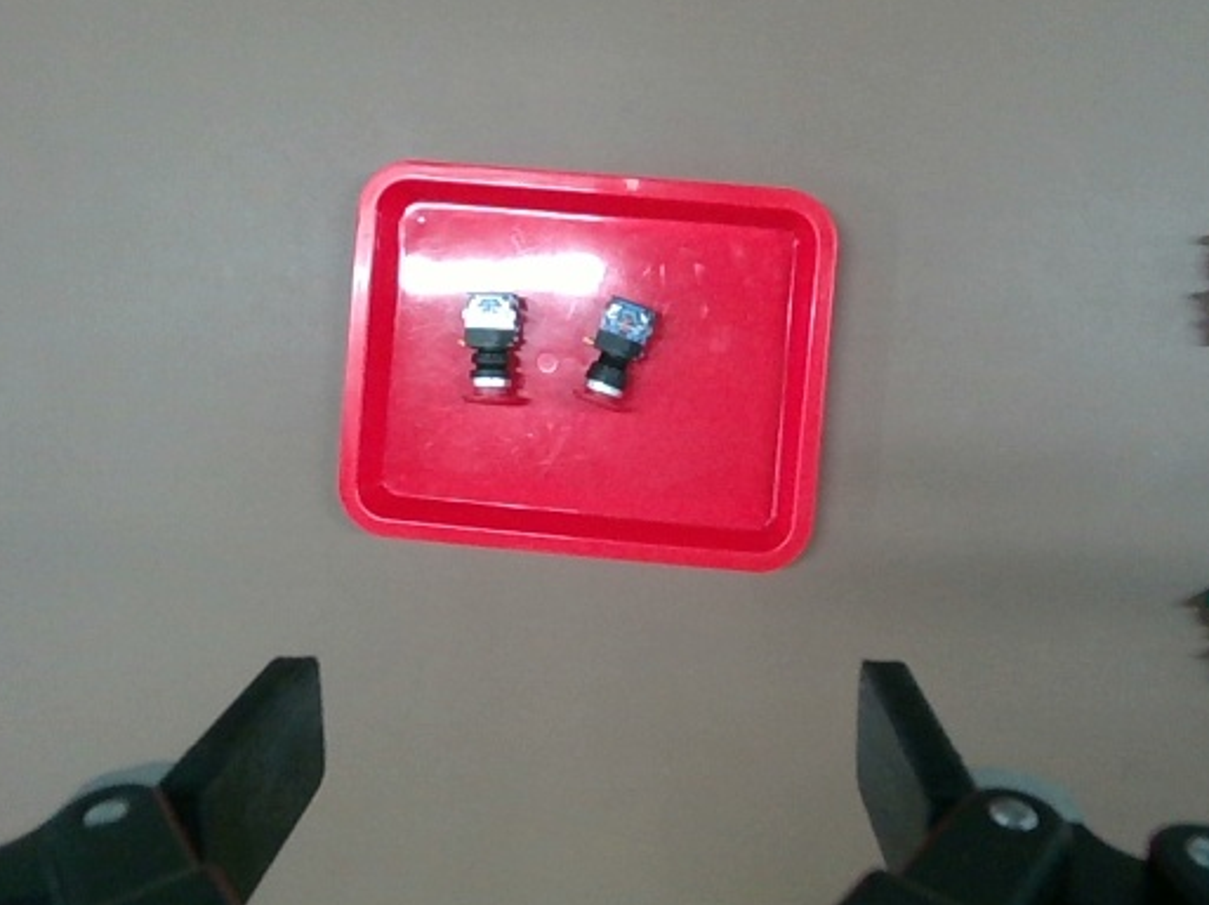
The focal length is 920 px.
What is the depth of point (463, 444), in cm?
66.8
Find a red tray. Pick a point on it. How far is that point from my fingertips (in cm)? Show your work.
Where the fingertips would meet: pixel (590, 716), depth ~ 16.4 cm
Red tray: pixel (691, 477), depth ~ 66.2 cm
Ahead = object depth - fingertip depth = 66.2 - 16.4 = 49.8 cm
Right of the fingertips ~ 4.2 cm
Down from the fingertips ~ 1.5 cm
Distance = sqrt(ahead**2 + right**2 + down**2) = sqrt(49.8**2 + 4.2**2 + 1.5**2) = 50.0 cm
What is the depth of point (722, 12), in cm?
65.2
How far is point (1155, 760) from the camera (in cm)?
65.9
